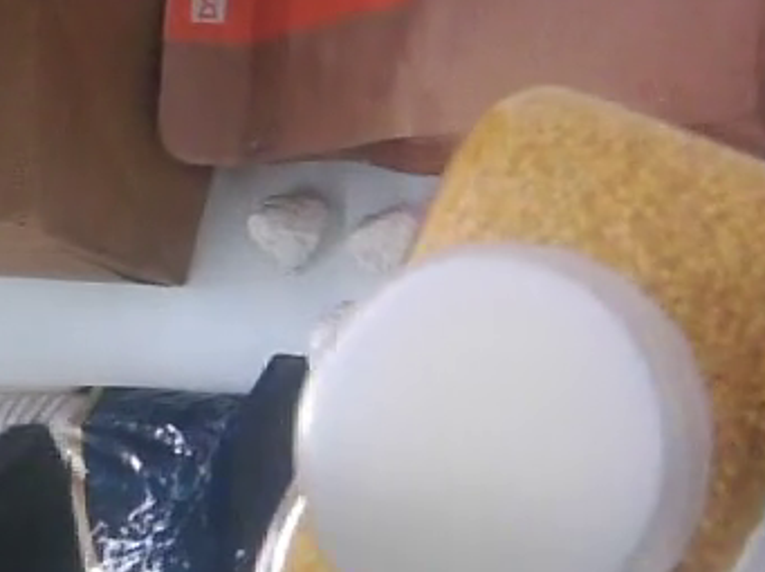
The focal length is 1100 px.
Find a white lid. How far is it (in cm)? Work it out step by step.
Pixel: (501, 449)
Opposite edges: (312, 525), (697, 371)
Span in the image = sqrt((697 - 312)**2 + (525 - 371)**2) = 415 px
True span ~ 4.1 cm
Depth = focal length * true span / span in the image = 1100 * 4.1 / 415 = 10.9 cm
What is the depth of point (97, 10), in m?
0.263
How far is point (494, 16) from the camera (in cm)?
23.5
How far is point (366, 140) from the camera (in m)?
0.252
